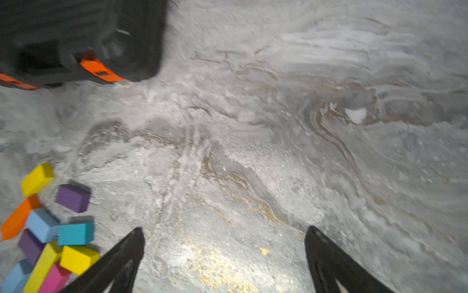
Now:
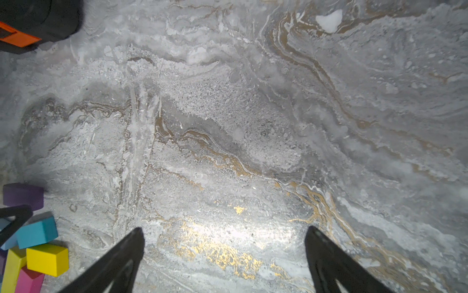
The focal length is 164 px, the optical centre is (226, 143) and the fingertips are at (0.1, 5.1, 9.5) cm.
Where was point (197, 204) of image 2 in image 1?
[227, 238]
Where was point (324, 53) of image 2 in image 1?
[350, 137]
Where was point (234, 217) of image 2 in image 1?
[259, 257]
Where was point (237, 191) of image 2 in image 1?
[265, 234]
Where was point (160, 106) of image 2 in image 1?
[209, 148]
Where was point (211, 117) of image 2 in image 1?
[251, 166]
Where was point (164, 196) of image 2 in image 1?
[198, 224]
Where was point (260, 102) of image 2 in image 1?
[294, 163]
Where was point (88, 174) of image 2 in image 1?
[135, 190]
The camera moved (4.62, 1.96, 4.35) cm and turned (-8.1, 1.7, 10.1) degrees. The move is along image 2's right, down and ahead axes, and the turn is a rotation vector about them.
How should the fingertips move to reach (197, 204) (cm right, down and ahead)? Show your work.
Same point in image 1: (227, 238)
Lens distortion: small
Corrected for the turn = (227, 238) rotated by (8.1, -1.7, -10.1) degrees = (236, 208)
Parallax in x = 236 - 197 = 39 px
Pixels from centre = 236 - 226 = 10 px
Depth = (focal length * move right - pixels from centre * move ahead) / parallax = (164 * 4.62 - 10 * 4.35) / 39 = (757.68 - 43.5) / 39 = 714.18 / 39 = 18.3 cm
Right of the camera: about -3.3 cm
Down from the camera: about 6.4 cm
Offset = (right, down, depth) - fingertips = (-3.3, 6.4, 18.3) - (0.1, 5.1, 9.5) = (-3.4, 1.3, 8.8) cm
Is that point where the fingertips would close? no
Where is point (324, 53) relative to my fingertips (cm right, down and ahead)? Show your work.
Same point in image 1: (350, 137)
Lens distortion: small, but non-square pixels can throw off triangulation
Depth by eye: about 15.8 cm
Right of the camera: about 9.4 cm
Down from the camera: about -8.1 cm
Offset = (right, down, depth) - fingertips = (9.4, -8.1, 15.8) - (0.1, 5.1, 9.5) = (9.3, -13.2, 6.3) cm
Is that point where the fingertips would close? no
